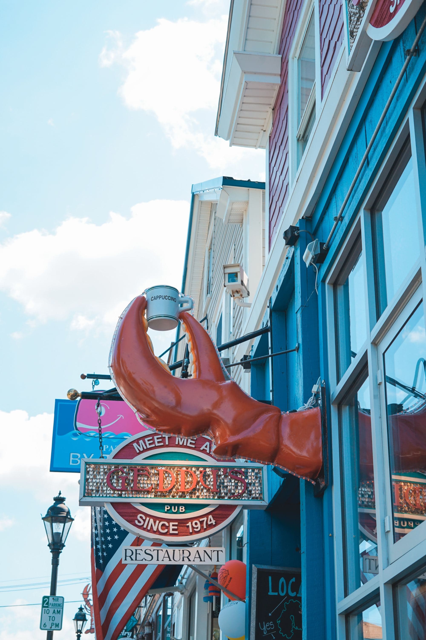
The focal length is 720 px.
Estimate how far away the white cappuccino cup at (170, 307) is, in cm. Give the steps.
Opposite edges: (146, 307), (193, 307)
Actual size: about 30.5 cm
Size in pixels = 193 - 146 = 47 px
Distance from the camera = focal length * actual size / size in pixels = 720 * 30.5 / 47 = 467.2 cm
